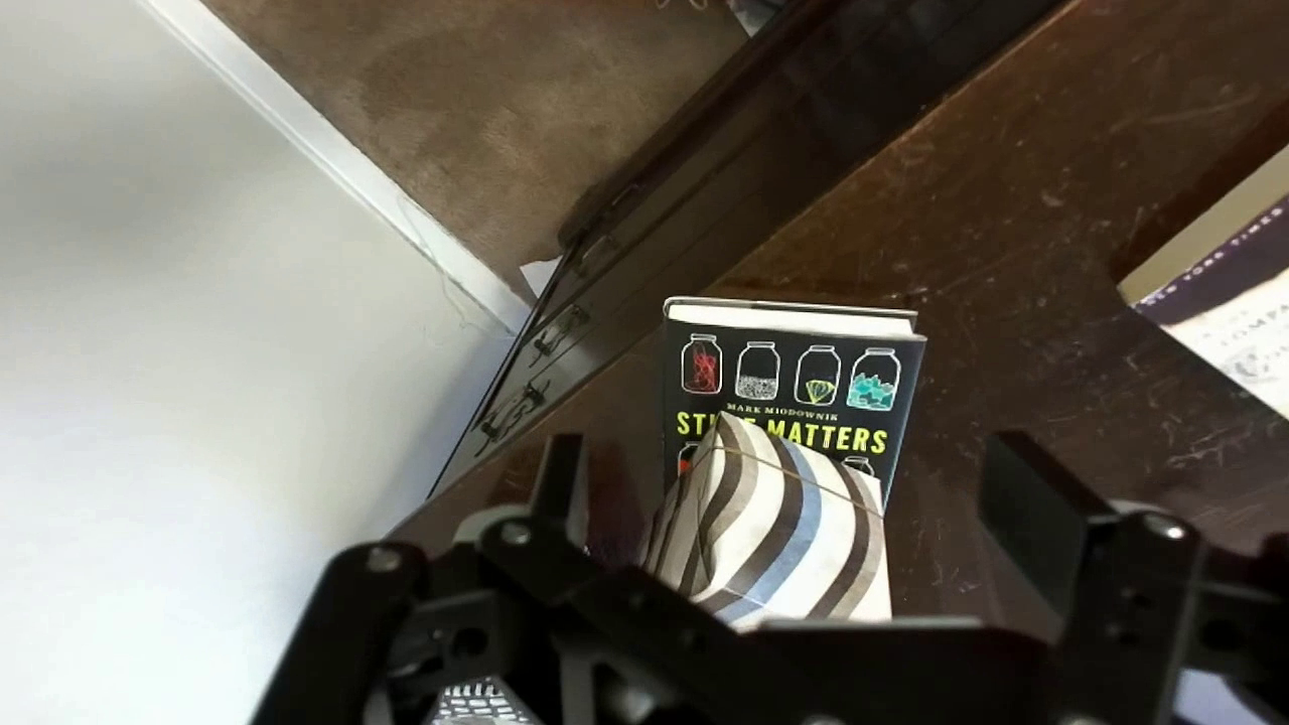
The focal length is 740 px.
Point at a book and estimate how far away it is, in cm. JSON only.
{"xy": [794, 366], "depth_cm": 42.7}
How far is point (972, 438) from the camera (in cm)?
47.9
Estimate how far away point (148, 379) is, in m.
0.829
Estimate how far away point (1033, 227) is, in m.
0.392
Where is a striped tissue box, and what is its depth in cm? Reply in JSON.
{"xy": [767, 540], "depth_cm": 37.8}
